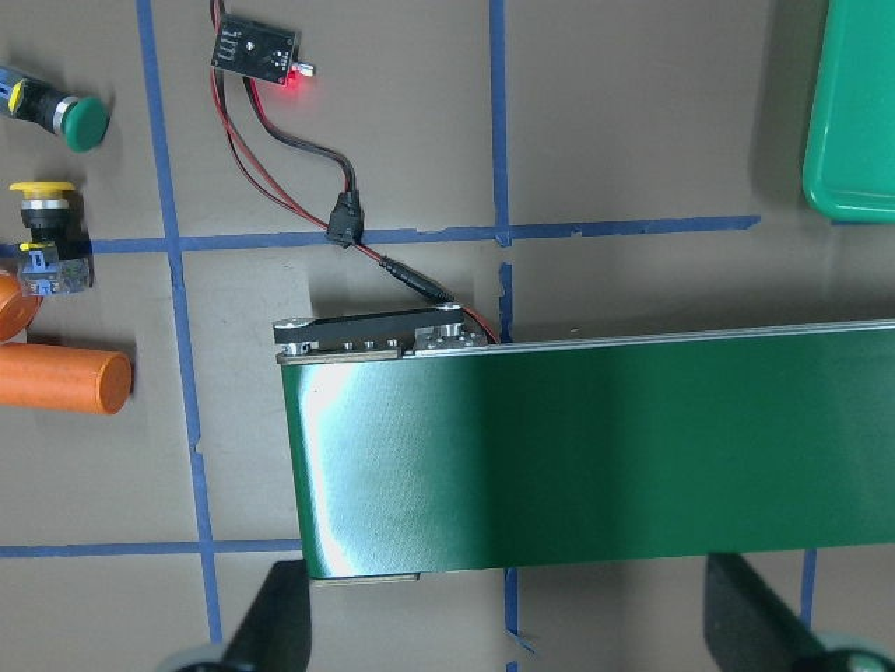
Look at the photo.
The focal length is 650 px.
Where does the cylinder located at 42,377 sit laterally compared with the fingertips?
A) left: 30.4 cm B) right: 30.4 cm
A

